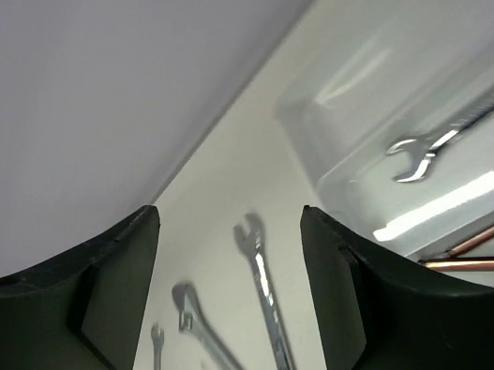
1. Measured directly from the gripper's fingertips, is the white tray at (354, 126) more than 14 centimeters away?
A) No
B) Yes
B)
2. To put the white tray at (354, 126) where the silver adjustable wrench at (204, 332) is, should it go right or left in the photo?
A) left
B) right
A)
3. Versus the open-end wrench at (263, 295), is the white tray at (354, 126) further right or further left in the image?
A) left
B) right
B)
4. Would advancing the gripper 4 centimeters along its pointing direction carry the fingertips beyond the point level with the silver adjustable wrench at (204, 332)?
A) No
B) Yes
A)
